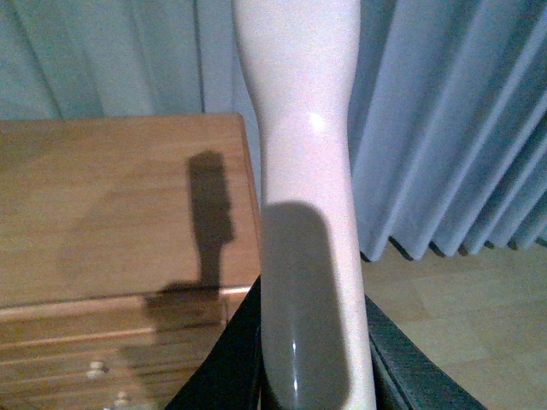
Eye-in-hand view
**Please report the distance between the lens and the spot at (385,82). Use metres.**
0.671 m

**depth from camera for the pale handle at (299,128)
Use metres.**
0.083 m

